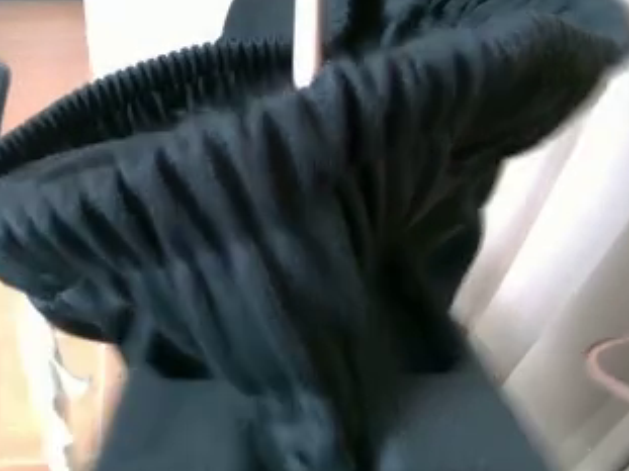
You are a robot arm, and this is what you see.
(1) Please report the distance between the lens and the surface at <502, 227>.
Solution: 44.6 inches.
(2) Where along the depth axis is the surface at <538, 310>, counting from the camera?
Solution: 43.8 inches.
(3) Looking at this photo, what's the depth of the surface at <545, 328>?
Solution: 43.4 inches.
(4) Looking at this photo, what's the depth of the surface at <532, 275>?
Solution: 43.3 inches.
